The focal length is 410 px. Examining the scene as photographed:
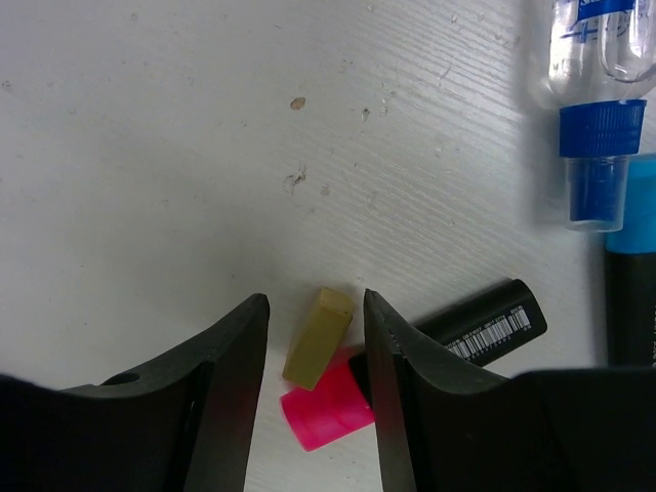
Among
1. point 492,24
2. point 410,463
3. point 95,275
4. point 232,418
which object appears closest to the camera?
point 410,463

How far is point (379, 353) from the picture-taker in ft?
0.301

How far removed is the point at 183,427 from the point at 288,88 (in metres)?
0.117

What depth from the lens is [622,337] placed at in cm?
15.0

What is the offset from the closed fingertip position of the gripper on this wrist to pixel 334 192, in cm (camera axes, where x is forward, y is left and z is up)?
(0.2, -0.7, 4.0)

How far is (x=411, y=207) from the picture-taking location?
0.152 metres

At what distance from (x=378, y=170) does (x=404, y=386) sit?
0.099 m

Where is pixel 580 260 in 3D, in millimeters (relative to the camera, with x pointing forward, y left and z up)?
(155, -97, -5)

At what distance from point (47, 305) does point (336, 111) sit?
0.139 m

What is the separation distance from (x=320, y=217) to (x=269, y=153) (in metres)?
0.030

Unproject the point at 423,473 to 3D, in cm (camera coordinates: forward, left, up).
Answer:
(6.2, -1.4, -3.5)

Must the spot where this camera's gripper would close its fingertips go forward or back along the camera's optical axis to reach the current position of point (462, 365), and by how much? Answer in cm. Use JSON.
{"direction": "back", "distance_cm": 6.9}

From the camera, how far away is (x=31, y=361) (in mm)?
168

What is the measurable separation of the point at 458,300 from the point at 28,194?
0.563 feet

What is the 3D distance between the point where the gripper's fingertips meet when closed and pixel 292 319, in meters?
0.019

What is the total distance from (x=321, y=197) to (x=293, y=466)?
0.389ft

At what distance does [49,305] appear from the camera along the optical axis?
16.3cm

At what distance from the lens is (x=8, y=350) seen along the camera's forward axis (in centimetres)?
16.7

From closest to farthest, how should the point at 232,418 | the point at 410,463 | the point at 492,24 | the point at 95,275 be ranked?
the point at 410,463, the point at 232,418, the point at 492,24, the point at 95,275

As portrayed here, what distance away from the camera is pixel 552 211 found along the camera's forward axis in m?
0.151

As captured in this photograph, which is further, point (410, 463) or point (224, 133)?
point (224, 133)

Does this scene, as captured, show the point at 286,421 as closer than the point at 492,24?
No

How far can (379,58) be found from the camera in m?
0.141

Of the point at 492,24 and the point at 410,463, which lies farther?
the point at 492,24

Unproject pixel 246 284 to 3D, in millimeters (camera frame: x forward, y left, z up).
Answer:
(159, 33, -14)

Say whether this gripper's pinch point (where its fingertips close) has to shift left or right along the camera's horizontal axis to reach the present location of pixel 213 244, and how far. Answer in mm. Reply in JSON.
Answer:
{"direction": "left", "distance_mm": 40}

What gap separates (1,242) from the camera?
15.8 centimetres
